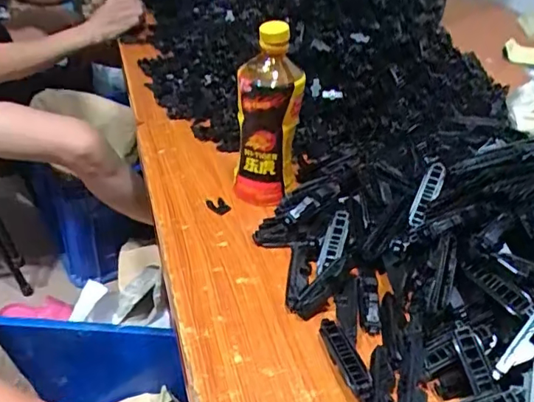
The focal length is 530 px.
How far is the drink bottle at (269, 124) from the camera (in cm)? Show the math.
Edges: (273, 20), (268, 206)
Physical size ~ 19.9 cm
Size in the image = sqrt((273 - 268)**2 + (206 - 20)**2) = 186 px
Depth = focal length * physical size / size in the image = 530 * 19.9 / 186 = 56.7 cm
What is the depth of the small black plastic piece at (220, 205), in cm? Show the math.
Edges: (207, 199), (222, 215)
Physical size ~ 2.5 cm
Size in the image = sqrt((222 - 207)**2 + (215 - 199)**2) = 22 px
Depth = focal length * physical size / size in the image = 530 * 2.5 / 22 = 60.2 cm
